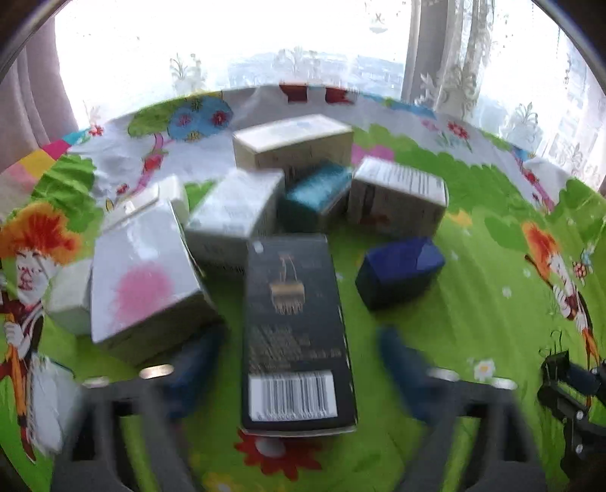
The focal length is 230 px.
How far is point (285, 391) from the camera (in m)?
0.069
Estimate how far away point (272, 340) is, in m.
0.080
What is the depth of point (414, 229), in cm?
15.1
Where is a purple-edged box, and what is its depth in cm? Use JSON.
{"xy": [394, 272], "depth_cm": 11.4}
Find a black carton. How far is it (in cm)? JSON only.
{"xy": [297, 383], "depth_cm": 7.0}
